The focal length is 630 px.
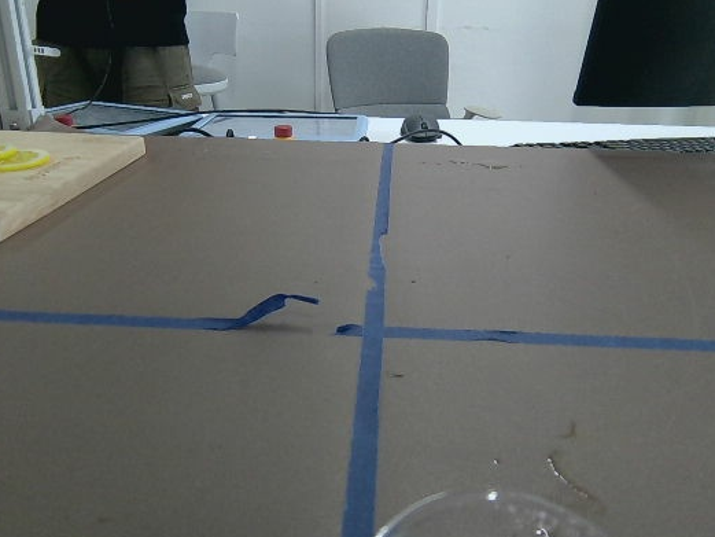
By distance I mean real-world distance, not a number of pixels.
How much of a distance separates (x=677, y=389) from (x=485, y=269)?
136 millimetres

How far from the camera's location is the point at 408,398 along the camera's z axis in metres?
0.260

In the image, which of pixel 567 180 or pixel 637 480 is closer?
pixel 637 480

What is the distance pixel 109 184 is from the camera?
1.687 ft

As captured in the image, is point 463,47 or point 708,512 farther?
point 463,47

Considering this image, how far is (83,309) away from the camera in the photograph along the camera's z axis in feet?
1.063

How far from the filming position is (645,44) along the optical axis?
685 millimetres

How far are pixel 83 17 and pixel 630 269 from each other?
154.3cm

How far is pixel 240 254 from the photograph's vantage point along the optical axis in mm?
393

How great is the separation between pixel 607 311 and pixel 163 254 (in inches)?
10.18

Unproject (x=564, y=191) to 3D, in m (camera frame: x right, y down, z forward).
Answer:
(0.173, -0.064, 0.529)

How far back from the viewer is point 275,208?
477 millimetres

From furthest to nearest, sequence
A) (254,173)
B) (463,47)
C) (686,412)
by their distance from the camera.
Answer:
(463,47) → (254,173) → (686,412)

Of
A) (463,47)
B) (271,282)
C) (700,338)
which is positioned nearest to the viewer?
(700,338)

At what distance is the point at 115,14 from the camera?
1.538m

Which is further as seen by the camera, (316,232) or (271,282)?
(316,232)

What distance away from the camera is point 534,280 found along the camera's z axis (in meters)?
0.368

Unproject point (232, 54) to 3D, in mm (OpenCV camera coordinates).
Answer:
(-435, -747, 2201)

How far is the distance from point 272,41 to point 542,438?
95.44 inches

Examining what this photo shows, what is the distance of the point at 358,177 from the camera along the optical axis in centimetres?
55.7

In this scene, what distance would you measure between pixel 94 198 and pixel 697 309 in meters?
0.416

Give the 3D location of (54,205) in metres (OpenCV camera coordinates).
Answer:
(-0.217, -0.045, 0.453)

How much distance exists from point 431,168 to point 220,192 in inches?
7.83
